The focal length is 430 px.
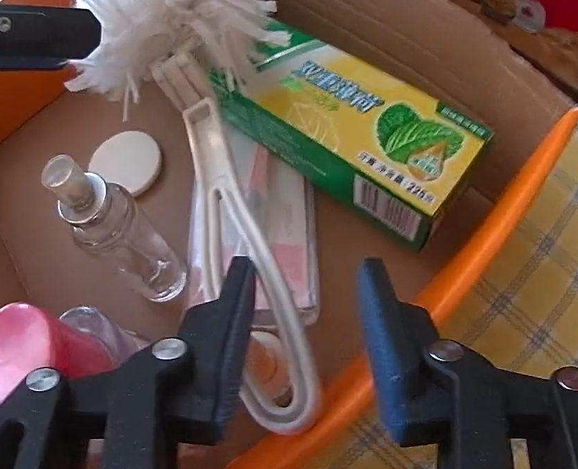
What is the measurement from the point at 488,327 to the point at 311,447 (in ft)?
0.414

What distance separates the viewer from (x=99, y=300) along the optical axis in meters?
0.205

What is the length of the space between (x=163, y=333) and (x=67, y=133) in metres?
0.152

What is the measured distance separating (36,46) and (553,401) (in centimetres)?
16.0

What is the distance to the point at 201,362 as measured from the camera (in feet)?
0.268

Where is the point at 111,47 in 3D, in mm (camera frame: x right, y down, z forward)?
(-65, -64, 133)

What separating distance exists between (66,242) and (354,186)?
0.528 feet

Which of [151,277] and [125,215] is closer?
[125,215]

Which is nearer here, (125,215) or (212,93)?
(125,215)

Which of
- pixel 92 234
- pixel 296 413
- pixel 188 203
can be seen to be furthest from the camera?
pixel 188 203

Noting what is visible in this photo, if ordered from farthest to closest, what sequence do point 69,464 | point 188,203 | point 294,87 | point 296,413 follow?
point 188,203, point 294,87, point 296,413, point 69,464

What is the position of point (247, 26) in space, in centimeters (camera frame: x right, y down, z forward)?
(-1.7, -8.1, 15.4)

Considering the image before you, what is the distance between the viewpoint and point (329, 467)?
169mm

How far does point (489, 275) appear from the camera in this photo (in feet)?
0.654

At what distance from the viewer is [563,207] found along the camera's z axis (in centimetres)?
21.1

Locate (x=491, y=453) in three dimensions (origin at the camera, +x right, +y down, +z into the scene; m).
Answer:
(0.030, 0.036, 0.055)

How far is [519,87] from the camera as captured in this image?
6.21 inches

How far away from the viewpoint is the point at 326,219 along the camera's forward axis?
217 mm

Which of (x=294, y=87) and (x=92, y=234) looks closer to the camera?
(x=92, y=234)

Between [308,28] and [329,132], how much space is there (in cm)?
10.6

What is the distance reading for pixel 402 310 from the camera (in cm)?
9.6

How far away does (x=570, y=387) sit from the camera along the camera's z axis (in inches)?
2.58

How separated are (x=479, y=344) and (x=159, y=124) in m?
0.218
